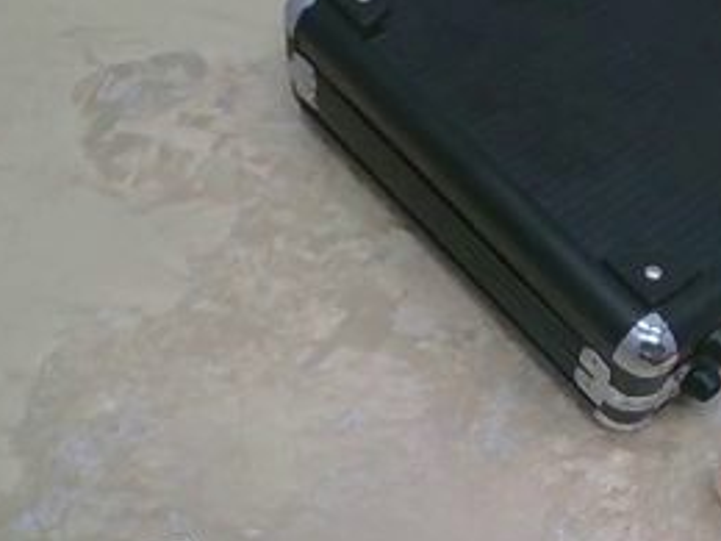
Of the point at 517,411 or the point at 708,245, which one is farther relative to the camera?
the point at 517,411

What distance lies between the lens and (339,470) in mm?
380

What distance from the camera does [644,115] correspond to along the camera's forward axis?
0.389 m

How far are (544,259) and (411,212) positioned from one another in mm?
76

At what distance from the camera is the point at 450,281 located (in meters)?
0.424

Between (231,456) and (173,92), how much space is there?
174mm

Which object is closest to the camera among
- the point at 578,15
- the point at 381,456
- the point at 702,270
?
the point at 702,270

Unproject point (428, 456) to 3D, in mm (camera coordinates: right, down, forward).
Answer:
(24, 66, 381)

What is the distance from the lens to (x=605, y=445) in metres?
0.380

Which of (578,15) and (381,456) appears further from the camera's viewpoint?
(578,15)

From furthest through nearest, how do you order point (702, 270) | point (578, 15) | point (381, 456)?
point (578, 15), point (381, 456), point (702, 270)

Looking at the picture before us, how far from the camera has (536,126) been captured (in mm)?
388

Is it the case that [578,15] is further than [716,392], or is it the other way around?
[578,15]

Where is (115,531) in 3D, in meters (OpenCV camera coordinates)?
(-0.081, 0.087, 0.372)

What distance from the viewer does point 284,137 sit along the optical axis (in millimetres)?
470

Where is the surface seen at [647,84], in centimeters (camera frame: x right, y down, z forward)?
(10.6, -6.9, 39.9)

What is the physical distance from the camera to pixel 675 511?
36.3 centimetres

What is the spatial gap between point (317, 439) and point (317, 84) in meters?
0.138

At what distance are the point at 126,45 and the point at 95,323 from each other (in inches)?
5.58

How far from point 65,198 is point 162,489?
13.5 cm

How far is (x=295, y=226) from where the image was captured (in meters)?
0.443

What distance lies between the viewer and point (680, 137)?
1.257ft
